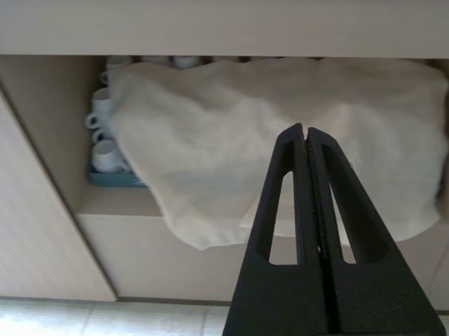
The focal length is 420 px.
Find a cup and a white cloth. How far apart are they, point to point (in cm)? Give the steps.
Cup: pixel (107, 156), depth ~ 91.3 cm
White cloth: pixel (200, 118), depth ~ 85.4 cm
Difference across the image ~ 23.0 cm
Depth difference = 91.3 - 85.4 = 5.9 cm
Distance = sqrt(difference across the image**2 + depth difference**2) = sqrt(23.0**2 + 5.9**2) = 23.7 cm
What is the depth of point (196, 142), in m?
0.860
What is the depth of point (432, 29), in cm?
56.1
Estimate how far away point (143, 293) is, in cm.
110.9
